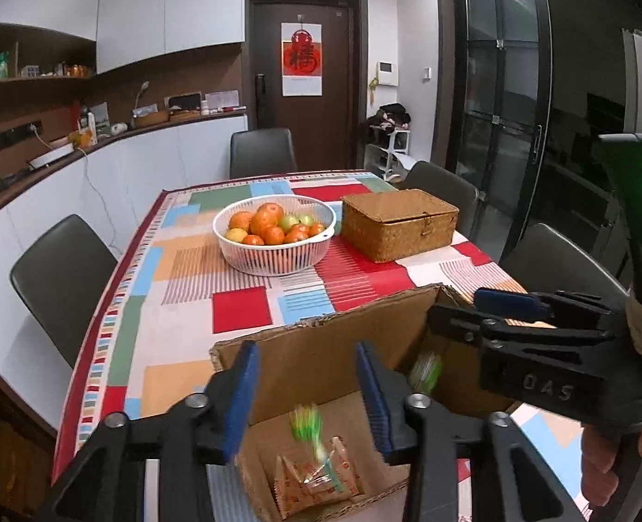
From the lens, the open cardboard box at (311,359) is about two hundred fifty-three millimetres away.
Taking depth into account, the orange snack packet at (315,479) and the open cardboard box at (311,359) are one hundred eighteen millimetres apart.
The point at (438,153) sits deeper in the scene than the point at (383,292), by one thousand three hundred nine millimetres.
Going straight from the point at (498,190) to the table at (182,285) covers one thousand seven hundred forty millimetres.
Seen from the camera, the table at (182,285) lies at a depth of five hundred four millimetres.
